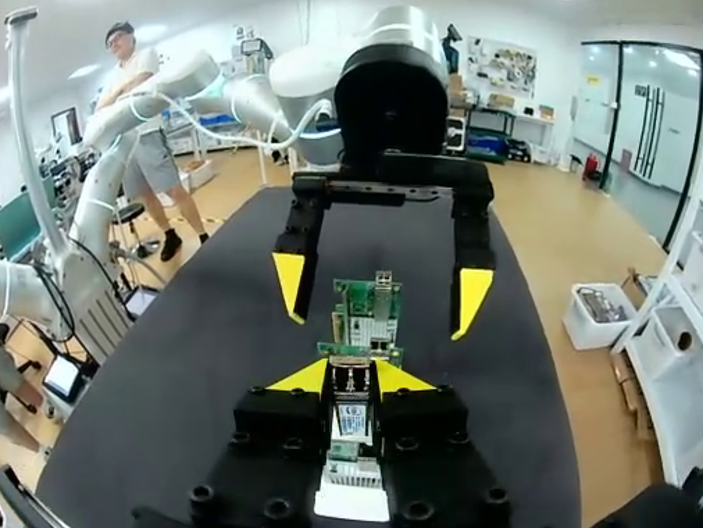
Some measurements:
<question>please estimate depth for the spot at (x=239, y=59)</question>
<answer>3.38 m</answer>
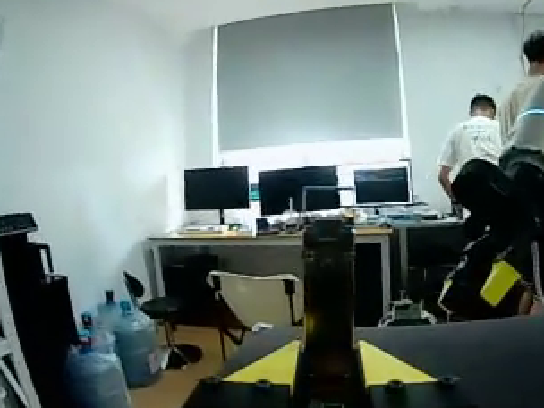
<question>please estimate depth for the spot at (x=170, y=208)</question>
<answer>3.11 m</answer>
